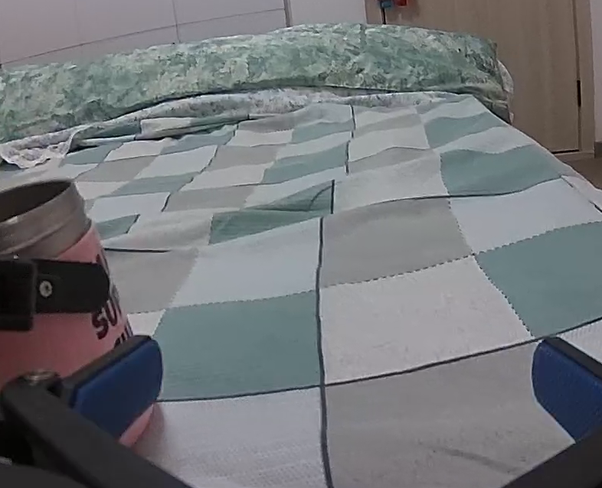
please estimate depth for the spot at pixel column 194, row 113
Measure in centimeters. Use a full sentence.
In this image, the depth of the spot at pixel column 194, row 113 is roughly 99.9 centimeters.
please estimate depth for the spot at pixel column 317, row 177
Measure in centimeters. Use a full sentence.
In this image, the depth of the spot at pixel column 317, row 177 is roughly 60.3 centimeters.
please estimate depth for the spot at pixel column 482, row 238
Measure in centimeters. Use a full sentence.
In this image, the depth of the spot at pixel column 482, row 238 is roughly 36.2 centimeters.
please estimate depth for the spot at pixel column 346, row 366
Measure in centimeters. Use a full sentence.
In this image, the depth of the spot at pixel column 346, row 366 is roughly 26.5 centimeters.
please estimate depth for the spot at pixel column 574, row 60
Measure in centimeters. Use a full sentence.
In this image, the depth of the spot at pixel column 574, row 60 is roughly 208.5 centimeters.
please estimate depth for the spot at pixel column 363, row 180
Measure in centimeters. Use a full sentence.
In this image, the depth of the spot at pixel column 363, row 180 is roughly 49.6 centimeters.
